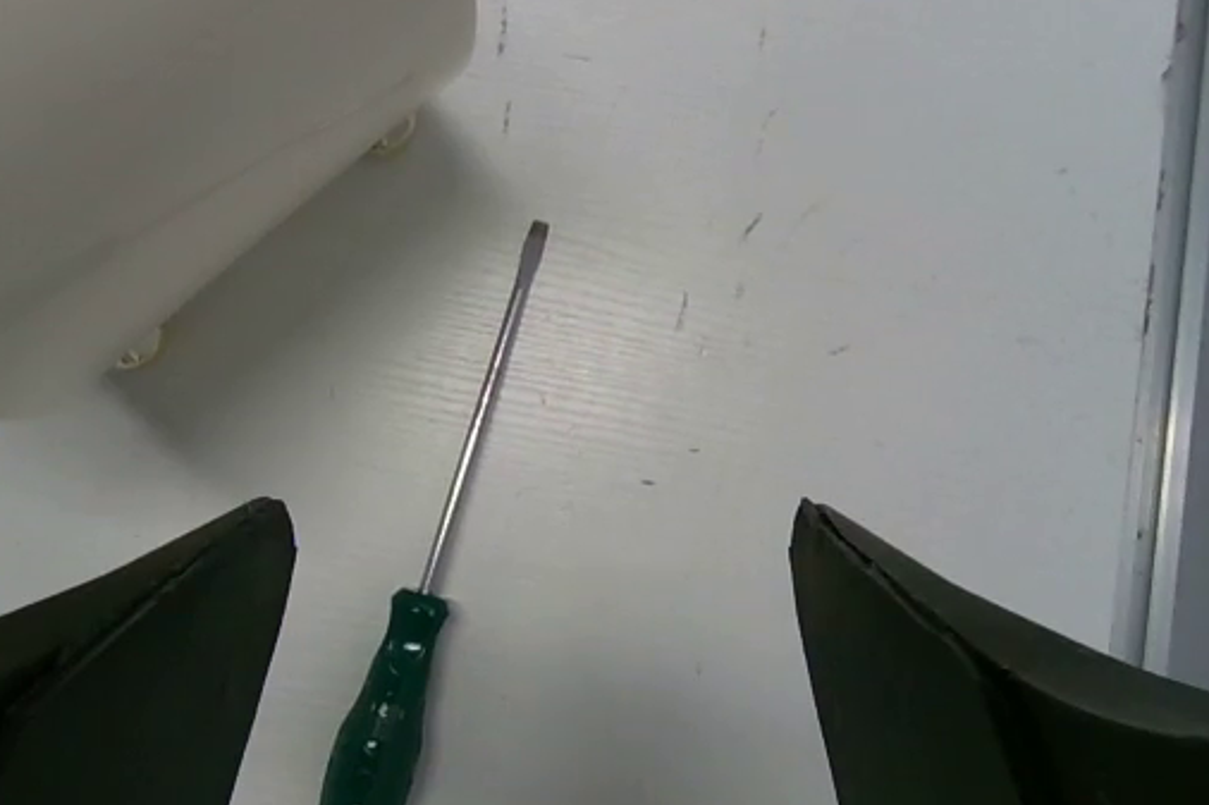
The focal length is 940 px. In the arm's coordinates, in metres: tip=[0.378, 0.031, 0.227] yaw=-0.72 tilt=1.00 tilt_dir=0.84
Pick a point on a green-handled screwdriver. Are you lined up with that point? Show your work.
Green-handled screwdriver: at (373, 760)
Spot straight below the gripper: (547, 524)
Gap right in the image ≈ -0.059 m
Gap up in the image ≈ -0.084 m
Image right, in the arm's axes = (cos(yaw), sin(yaw)) = (cos(-0.72), sin(-0.72)) = (0.752, -0.659)
Image up, in the arm's axes = (-sin(yaw), cos(yaw)) = (0.659, 0.752)
Move = gap right × image right + gap up × image up = -0.059 × (0.752, -0.659) + (-0.084) × (0.659, 0.752) = (-0.100, -0.024) m
Goal = tip + move = (0.378, 0.031) + (-0.100, -0.024) = (0.278, 0.007) m
Distance to move = √((-0.100)² + (-0.024)²) = 0.103 m
Lined up (within 0.02 m)? 0.103 ≥ 0.02, so no
